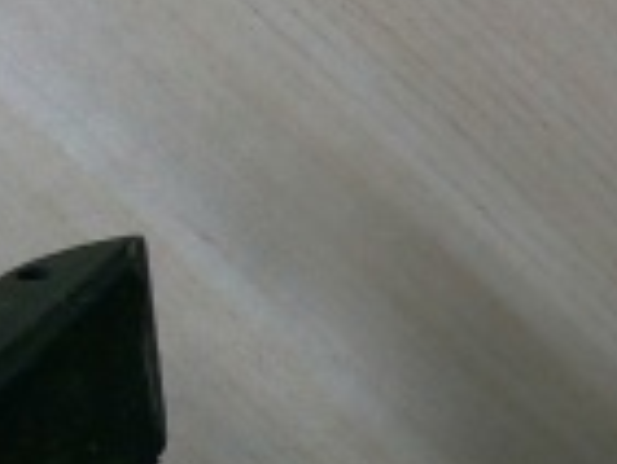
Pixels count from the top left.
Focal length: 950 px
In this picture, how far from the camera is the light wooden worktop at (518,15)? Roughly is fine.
0.13 m.

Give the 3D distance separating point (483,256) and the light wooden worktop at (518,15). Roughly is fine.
0.03 m.

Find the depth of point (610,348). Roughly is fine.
0.13 m.

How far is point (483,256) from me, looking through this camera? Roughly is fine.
0.13 m.

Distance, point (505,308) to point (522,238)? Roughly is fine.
0.01 m.

